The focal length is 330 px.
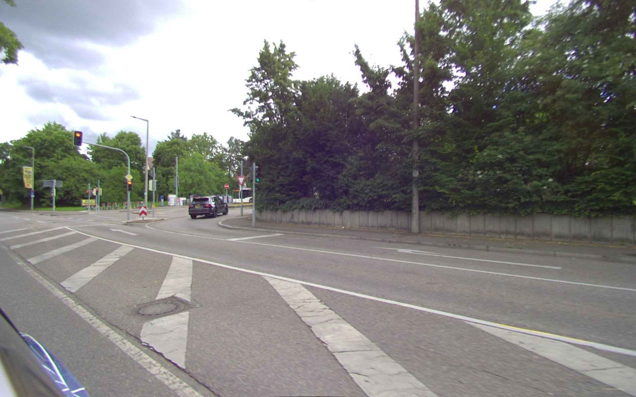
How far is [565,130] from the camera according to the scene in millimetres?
9802

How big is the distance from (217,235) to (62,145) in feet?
221

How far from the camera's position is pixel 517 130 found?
36.5 feet

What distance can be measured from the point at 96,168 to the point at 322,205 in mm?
65572

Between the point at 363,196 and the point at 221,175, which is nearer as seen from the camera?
the point at 363,196

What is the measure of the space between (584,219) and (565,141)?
2412 mm

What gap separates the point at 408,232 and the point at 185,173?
58.5m

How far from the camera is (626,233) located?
9.49 metres

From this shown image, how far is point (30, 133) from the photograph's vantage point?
6282 cm

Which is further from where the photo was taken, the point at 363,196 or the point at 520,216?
the point at 363,196

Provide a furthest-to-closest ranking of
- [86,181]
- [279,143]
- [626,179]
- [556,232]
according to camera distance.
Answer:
[86,181], [279,143], [556,232], [626,179]

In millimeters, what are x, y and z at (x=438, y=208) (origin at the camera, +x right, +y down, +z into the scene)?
(4973, 429, 13104)

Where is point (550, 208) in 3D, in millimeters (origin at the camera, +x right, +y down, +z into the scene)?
(7633, 360, 10616)

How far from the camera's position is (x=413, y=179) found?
14240 millimetres

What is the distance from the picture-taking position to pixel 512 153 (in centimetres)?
1040

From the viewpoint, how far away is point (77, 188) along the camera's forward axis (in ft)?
206

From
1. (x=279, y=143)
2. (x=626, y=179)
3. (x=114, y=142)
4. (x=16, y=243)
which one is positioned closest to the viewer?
(x=626, y=179)

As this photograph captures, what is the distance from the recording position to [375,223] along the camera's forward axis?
14977mm

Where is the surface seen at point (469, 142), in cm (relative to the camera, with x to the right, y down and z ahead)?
(546, -185, 1150)

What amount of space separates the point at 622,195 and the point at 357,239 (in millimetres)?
7762

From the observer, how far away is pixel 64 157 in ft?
211

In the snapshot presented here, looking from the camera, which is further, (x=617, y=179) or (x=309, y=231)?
(x=309, y=231)

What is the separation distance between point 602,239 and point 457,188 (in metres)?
4.32
